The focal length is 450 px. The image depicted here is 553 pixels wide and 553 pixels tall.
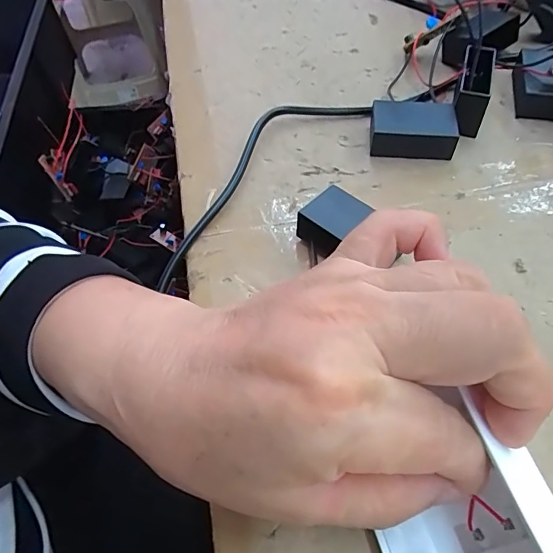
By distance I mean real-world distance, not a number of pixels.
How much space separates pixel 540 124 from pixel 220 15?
0.249 meters

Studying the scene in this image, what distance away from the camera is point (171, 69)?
32.9 centimetres

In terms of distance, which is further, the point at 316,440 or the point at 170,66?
the point at 170,66

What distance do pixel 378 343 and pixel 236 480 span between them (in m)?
0.051

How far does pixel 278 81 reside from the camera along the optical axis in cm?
31.3

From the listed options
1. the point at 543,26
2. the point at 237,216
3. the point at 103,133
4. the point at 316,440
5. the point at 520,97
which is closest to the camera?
the point at 316,440

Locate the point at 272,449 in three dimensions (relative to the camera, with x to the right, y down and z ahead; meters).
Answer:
(-0.001, 0.041, 0.103)

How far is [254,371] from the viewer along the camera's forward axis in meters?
0.111

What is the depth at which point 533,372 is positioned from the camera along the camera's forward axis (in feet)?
0.340

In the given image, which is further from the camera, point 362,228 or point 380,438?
point 362,228

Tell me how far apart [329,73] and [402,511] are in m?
0.283

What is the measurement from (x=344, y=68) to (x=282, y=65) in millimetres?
43

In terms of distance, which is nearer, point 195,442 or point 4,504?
point 195,442

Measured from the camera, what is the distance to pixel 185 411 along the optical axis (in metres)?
0.118

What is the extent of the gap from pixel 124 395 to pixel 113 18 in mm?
1953

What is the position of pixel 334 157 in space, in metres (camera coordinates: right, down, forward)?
(0.035, -0.069, 0.269)

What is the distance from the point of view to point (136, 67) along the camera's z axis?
5.791 feet

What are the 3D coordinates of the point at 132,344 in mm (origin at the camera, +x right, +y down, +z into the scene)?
(-46, 23, 149)

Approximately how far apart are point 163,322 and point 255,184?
0.131 metres

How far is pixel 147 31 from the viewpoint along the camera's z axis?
1.345 m

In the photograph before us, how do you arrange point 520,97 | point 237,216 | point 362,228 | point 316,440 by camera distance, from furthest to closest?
point 520,97
point 237,216
point 362,228
point 316,440

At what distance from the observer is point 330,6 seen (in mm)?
367

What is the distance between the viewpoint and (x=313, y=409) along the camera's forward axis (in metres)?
0.098
